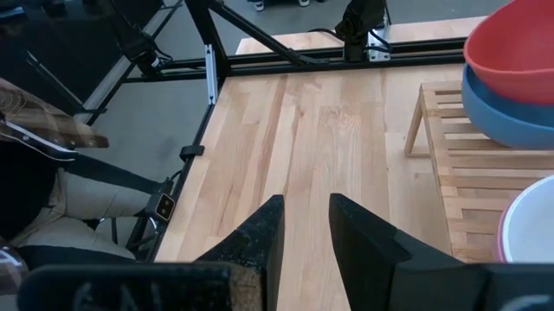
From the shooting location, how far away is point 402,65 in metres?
0.683

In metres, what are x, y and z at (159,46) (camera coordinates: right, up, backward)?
(-1.224, 1.149, -2.870)

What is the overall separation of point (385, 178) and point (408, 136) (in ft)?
0.286

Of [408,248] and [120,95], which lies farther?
[120,95]

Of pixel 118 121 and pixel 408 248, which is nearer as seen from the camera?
pixel 408 248

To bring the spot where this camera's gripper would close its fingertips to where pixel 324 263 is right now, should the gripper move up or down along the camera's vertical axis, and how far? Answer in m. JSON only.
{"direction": "down", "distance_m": 0.156}

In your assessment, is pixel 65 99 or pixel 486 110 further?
pixel 65 99

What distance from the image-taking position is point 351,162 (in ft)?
1.822

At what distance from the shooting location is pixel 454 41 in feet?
2.201

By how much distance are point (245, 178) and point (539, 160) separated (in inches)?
18.07

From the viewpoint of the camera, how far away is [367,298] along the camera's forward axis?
7.1cm

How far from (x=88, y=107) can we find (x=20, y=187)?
1.980 metres

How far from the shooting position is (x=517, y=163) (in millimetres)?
315

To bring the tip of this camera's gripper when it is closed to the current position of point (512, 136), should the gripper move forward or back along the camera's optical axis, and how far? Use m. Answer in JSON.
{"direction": "forward", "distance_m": 0.171}

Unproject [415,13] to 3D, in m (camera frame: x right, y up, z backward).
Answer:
(1.127, 1.181, -2.269)

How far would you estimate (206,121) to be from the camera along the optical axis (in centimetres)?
71.5

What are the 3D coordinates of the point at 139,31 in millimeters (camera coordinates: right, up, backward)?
(-364, 331, -729)

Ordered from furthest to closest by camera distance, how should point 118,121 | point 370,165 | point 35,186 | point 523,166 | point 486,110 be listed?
point 118,121 > point 35,186 > point 370,165 > point 523,166 > point 486,110

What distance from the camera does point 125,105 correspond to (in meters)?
2.314

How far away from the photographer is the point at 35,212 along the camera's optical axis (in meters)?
0.755

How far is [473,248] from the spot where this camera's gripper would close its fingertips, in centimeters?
25.6

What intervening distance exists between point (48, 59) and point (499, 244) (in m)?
2.848

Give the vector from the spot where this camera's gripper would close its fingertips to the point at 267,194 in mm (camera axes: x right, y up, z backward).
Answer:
(-30, -57, -443)

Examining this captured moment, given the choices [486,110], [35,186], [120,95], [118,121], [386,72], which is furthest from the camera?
[120,95]

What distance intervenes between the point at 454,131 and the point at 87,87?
9.455 feet

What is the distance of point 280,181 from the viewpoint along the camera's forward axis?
22.21 inches

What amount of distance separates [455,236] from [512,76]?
0.159 m
